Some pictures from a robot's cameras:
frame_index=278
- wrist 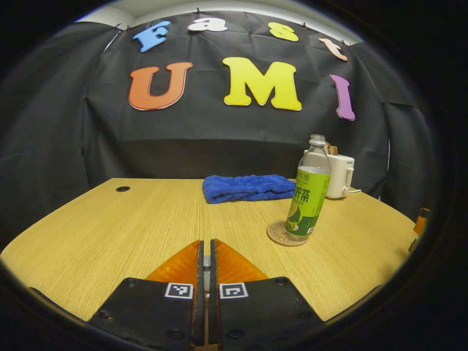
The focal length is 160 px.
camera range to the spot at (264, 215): 356 mm
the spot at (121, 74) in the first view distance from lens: 447 mm
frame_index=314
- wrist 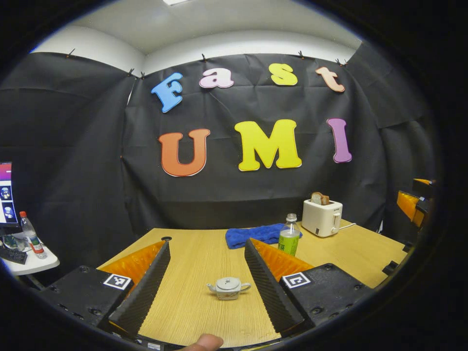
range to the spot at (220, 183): 773 mm
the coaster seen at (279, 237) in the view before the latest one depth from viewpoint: 260 mm
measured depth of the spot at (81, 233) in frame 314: 431 mm
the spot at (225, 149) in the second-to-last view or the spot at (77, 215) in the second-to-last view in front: the spot at (77, 215) in the second-to-last view
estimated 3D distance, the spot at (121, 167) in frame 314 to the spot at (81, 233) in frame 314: 497 mm
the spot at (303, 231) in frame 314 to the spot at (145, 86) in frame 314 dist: 1438 mm
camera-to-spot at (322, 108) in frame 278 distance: 573 mm
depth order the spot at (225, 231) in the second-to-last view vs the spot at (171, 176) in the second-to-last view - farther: the spot at (171, 176) in the second-to-last view
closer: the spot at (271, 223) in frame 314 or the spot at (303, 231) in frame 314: the spot at (303, 231) in frame 314
